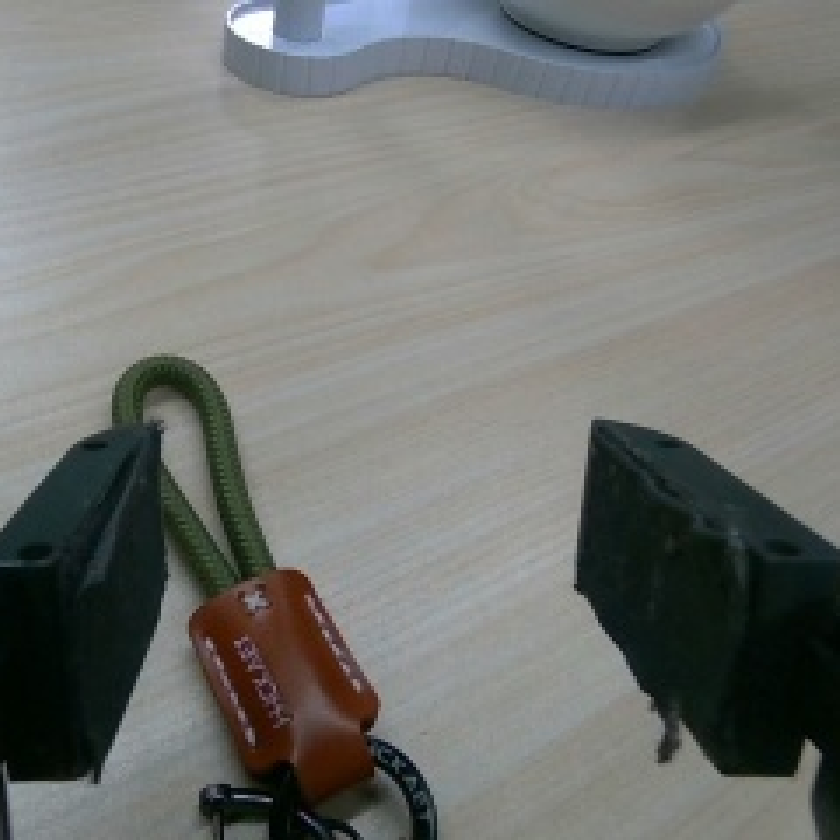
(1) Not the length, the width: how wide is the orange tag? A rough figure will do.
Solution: About 1 inch.
